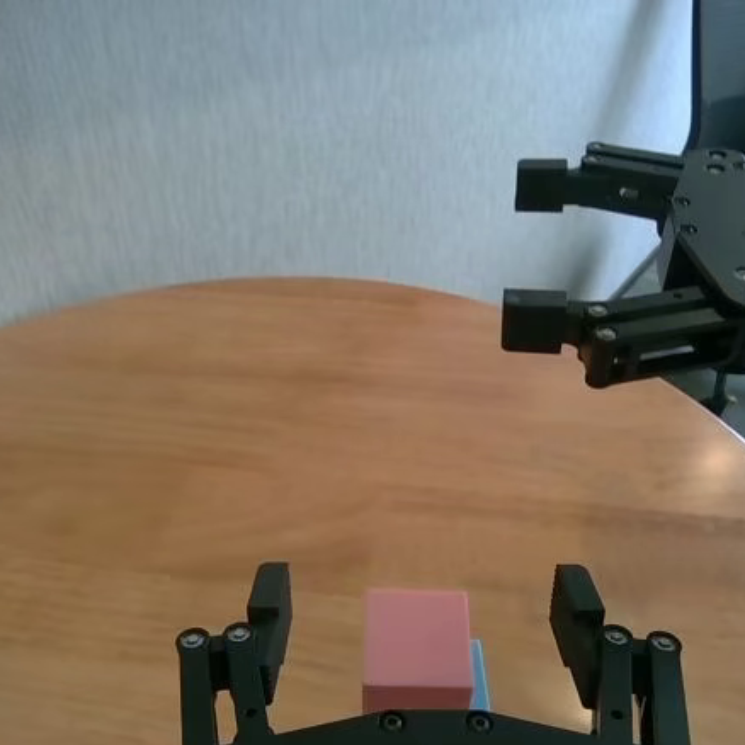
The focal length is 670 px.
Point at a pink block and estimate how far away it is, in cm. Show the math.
Pixel: (415, 628)
Opposite edges: (364, 651), (468, 651)
Size in pixels = 468 - 364 = 104 px
Real size ≈ 2.8 cm
Depth = focal length * real size / size in pixels = 670 * 2.8 / 104 = 18.0 cm
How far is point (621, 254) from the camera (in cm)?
198.4
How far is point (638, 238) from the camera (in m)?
2.081
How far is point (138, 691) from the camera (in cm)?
26.6
